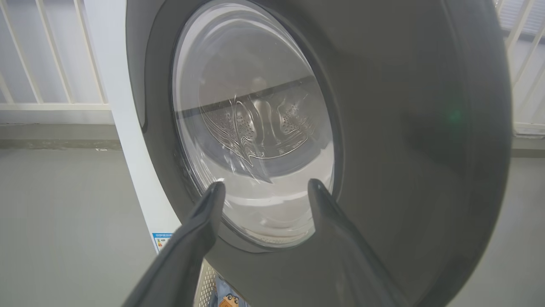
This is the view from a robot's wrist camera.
Query: Does the camera see the surface at column 115, row 228 from a shorter distance than the surface at column 101, row 11?
[A] Yes
[B] No
Result: [B] No
Query: Does the camera see the surface at column 94, row 70 from a shorter distance than the surface at column 41, row 222?
[A] Yes
[B] No
Result: [B] No
Query: Does the camera see the surface at column 63, row 97 from a shorter distance than the surface at column 101, row 27?
[A] No
[B] Yes
Result: [A] No
Query: Estimate, in the real 3D scene, the distance from the surface at column 41, row 222 to the surface at column 101, row 27.
[A] 39.2cm
[B] 79.6cm
Result: [B] 79.6cm
Query: How far off is the surface at column 101, row 11 from the surface at column 63, row 97?
[A] 61.5cm
[B] 115.8cm
Result: [B] 115.8cm
Query: Measure the surface at column 115, row 228 to the surface at column 94, row 70, straight line.
[A] 81.8cm
[B] 38.7cm
Result: [A] 81.8cm
